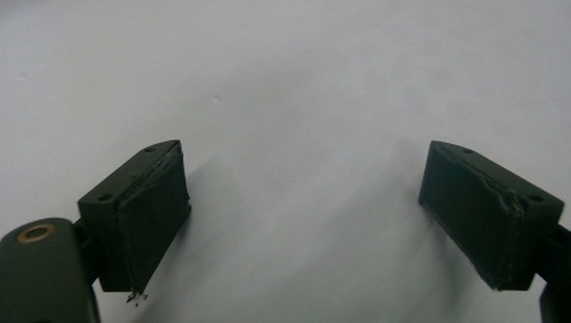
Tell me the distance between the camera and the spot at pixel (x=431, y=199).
I'd say 90 mm.
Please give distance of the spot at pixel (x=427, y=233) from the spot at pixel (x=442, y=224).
15 mm or so.
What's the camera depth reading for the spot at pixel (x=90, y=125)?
About 113 mm.
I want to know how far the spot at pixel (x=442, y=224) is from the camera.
Its depth is about 84 mm.
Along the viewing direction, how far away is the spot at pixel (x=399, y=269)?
Looks like 93 mm.
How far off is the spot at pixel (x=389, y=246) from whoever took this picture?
Maybe 96 mm.
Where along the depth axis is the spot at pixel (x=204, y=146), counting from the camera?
I'd estimate 110 mm.
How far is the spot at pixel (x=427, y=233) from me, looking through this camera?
Somewhere near 98 mm.
